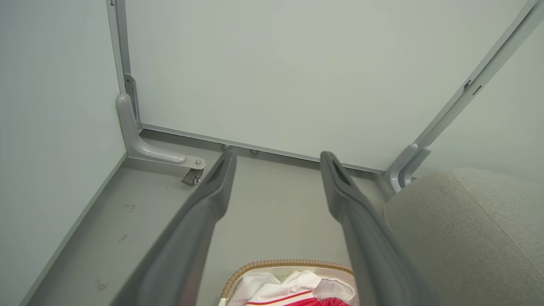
Operator: What is the depth value of the clothing located at (293, 293)?
A: 388 millimetres
B: 552 millimetres
Robot: A
Operator: Does the camera see the surface at (206, 203) at a greater distance than the surface at (341, 41)?
A: No
B: Yes
Robot: A
Operator: How far do you reckon the surface at (206, 203) is from the surface at (491, 97)?
A: 2031 millimetres
B: 968 millimetres
C: 1402 millimetres
Robot: B
Operator: camera to the surface at (347, 293) longer than camera to the surface at (491, 97)?
A: Yes
B: No
Robot: B
Operator: Does the surface at (476, 190) appear deeper in the image than the surface at (60, 192)?
A: Yes
B: No
Robot: A
Operator: If I'm looking through this camera, how far away is the basket located at (289, 264)?
A: 1317 millimetres
B: 878 millimetres
C: 586 millimetres
D: 391 millimetres
Robot: D
